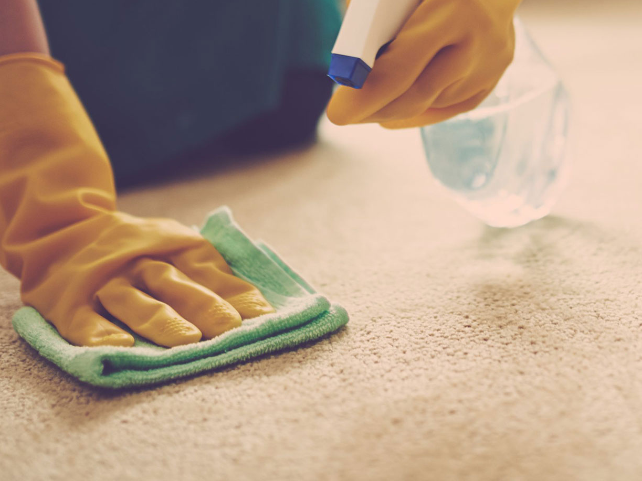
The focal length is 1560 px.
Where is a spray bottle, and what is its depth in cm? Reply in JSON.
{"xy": [483, 137], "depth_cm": 118.7}
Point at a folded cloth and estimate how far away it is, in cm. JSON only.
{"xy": [212, 352], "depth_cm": 101.7}
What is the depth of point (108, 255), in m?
1.07
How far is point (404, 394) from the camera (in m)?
0.97
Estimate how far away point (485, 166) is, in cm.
118.2
